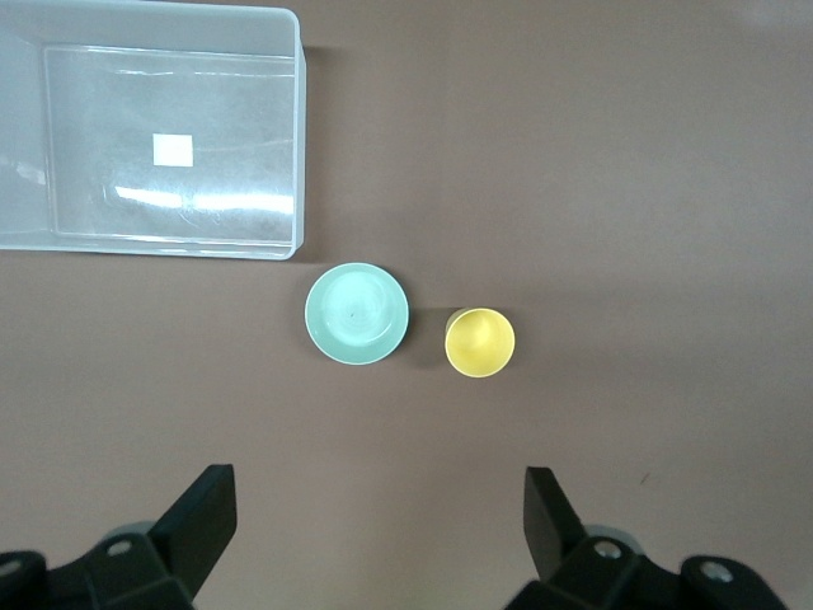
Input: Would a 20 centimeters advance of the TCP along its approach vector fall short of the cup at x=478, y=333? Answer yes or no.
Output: yes
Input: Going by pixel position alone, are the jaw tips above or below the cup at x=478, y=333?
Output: below
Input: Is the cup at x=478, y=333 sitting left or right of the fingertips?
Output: right
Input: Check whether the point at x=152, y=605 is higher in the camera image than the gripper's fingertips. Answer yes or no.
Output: no
